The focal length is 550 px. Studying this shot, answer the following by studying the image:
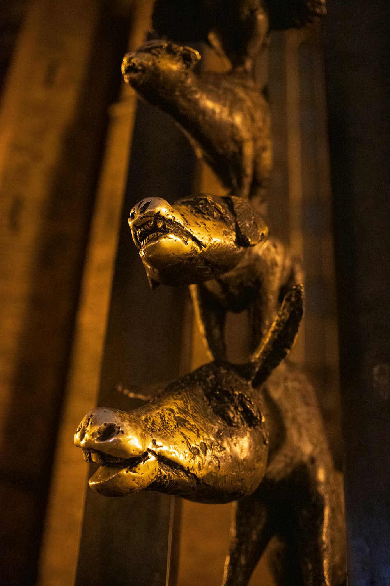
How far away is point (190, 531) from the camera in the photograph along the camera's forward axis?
1018 millimetres

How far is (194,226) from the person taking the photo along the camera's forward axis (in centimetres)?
53

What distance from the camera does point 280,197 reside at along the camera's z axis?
144cm

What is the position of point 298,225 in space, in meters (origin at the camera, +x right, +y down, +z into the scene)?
(0.27, -0.17, 1.41)

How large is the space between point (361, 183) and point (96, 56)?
1143 mm

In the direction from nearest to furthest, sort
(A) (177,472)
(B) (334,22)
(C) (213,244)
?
1. (A) (177,472)
2. (C) (213,244)
3. (B) (334,22)

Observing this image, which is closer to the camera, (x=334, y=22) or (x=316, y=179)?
(x=334, y=22)

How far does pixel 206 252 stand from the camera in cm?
54

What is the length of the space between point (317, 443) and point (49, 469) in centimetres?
75

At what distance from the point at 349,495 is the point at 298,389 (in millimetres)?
138

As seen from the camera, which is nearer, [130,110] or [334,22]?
[334,22]

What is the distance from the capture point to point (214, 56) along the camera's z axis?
51.5 inches

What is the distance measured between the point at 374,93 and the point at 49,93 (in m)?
0.99

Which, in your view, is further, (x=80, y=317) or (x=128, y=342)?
(x=80, y=317)

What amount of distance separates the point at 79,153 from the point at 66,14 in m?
0.45

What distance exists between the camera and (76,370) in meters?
1.31

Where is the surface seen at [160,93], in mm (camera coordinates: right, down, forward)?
(-42, -242, 666)

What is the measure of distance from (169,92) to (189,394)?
367 millimetres

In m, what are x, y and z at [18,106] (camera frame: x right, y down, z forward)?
(-0.48, -0.50, 1.47)

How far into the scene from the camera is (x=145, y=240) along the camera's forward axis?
0.51 meters

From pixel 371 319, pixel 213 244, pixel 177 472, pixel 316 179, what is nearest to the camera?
pixel 177 472

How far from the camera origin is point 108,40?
1679 mm
